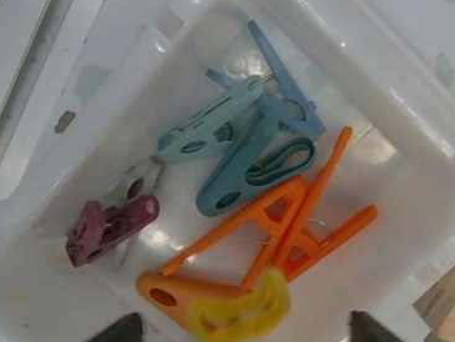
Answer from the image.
Q: How far forward along the approach axis does the purple clip sit relative to the gripper's fingertips, in cm? Tell me briefly.
A: 5.4 cm from the fingertips.
Q: Left or right: where is the purple clip relative to the jaws? Tell me briefly.
A: Hmm, left.
